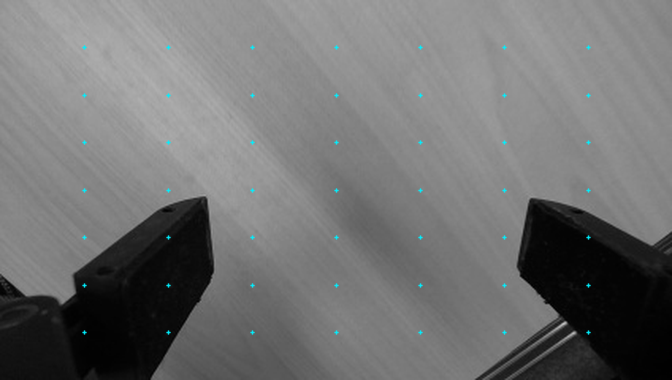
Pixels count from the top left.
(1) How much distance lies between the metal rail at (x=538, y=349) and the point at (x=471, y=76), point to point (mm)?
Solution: 159mm.
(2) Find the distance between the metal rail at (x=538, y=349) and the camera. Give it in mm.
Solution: 198mm.
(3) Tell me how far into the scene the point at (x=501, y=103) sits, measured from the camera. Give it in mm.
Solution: 172mm.
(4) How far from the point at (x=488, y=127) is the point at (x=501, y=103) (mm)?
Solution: 13mm.
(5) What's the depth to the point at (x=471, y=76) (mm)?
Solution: 169mm.
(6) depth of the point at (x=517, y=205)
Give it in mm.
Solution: 183mm.
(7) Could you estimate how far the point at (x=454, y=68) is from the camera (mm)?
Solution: 168mm.
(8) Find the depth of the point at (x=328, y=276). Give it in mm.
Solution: 186mm.
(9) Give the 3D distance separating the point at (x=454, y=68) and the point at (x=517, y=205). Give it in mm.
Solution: 79mm.
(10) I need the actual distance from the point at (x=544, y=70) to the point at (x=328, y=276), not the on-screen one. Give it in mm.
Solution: 152mm.
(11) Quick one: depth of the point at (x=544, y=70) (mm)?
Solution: 170mm.
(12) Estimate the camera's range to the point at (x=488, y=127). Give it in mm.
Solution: 174mm.
